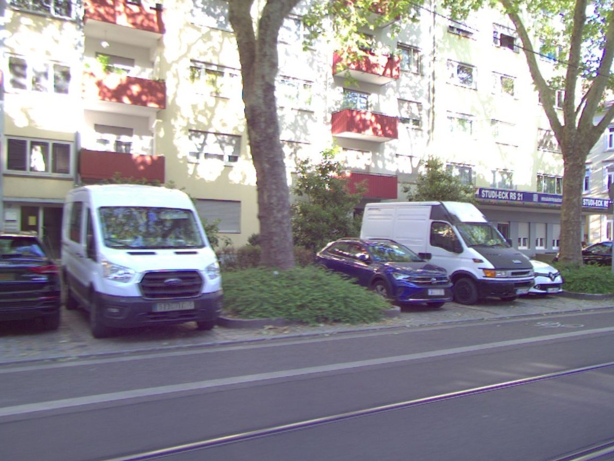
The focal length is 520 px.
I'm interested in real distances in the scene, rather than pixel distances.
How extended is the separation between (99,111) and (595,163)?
142 feet

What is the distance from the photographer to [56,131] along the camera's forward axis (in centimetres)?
1857

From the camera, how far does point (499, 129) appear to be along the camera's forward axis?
32.7 meters

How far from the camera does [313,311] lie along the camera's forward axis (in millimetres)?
9556

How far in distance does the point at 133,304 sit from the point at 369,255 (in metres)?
6.27

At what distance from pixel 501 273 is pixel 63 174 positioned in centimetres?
1505

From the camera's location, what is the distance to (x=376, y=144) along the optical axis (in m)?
26.7

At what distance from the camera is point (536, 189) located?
31.4m

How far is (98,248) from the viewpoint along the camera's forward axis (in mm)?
7676

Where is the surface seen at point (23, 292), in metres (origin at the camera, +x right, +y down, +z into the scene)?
(-4.22, 0.89, 7.56)

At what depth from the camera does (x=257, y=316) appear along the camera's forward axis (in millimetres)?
8984

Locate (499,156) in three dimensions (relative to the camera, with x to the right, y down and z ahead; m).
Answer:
(11.58, -4.26, 32.00)

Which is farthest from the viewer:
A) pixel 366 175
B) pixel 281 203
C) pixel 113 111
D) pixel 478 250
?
pixel 366 175

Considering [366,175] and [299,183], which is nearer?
[299,183]

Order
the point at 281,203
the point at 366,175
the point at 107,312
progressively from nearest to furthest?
the point at 107,312, the point at 281,203, the point at 366,175

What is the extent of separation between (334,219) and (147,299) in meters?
14.2

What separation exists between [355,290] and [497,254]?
14.1ft

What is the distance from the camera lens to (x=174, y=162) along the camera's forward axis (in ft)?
68.5

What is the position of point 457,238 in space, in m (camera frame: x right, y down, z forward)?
(3.73, 0.21, 13.17)

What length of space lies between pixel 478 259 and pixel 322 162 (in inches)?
389

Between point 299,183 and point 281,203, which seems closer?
point 281,203

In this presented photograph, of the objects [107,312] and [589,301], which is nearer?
[107,312]

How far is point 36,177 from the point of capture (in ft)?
59.7
